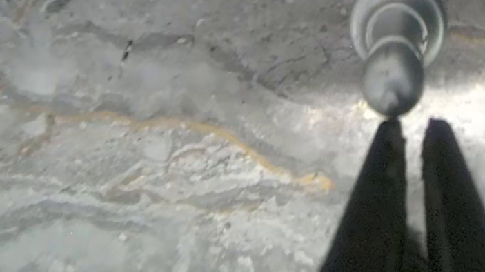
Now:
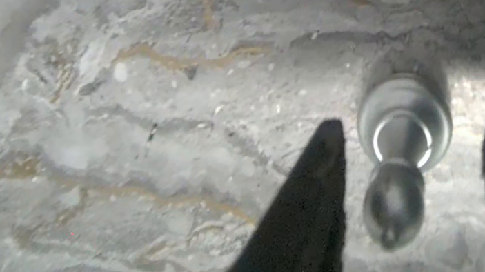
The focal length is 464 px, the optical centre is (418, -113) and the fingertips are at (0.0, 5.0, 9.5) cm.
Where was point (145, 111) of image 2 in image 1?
[120, 28]
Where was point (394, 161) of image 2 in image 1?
[390, 39]
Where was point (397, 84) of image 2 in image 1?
out of view
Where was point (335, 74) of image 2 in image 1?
out of view
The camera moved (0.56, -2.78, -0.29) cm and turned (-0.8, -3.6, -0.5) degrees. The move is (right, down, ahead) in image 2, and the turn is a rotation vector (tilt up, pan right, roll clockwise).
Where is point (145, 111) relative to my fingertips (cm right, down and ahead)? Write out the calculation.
Same point in image 1: (120, 28)
Lens distortion: small
With the camera's turn undone = (120, 28) rotated by (0.8, 3.6, 0.5) degrees = (160, 14)
Parallax in y = 14 - 111 = -97 px
Pixels from centre = 14 - (-113) = 127 px
Depth = (focal length × move down - pixels from centre × move ahead) / parallax = (464 × (-2.78) - 127 × (-0.29)) / (-97) = (-1289.92 - (-36.83)) / (-97) = -1253.09 / (-97) = 12.9 cm
Right of the camera ≈ -7.6 cm
Down from the camera ≈ 5.9 cm
From the fingertips = (right, down, depth) - fingertips = (-7.6, 5.9, 12.9) - (0.0, 5.0, 9.5) = (-7.6, 0.9, 3.4) cm
Between the fingers? no
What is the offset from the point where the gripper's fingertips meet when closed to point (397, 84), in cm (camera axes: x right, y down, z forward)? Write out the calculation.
Same point in image 1: out of view, so can't triangulate
Depth by eye ≈ 12.2 cm
Right of the camera ≈ -0.6 cm
Down from the camera ≈ 4.9 cm
From the fingertips = (right, down, depth) - fingertips = (-0.6, 4.9, 12.2) - (0.0, 5.0, 9.5) = (-0.6, -0.1, 2.7) cm
Between the fingers? no
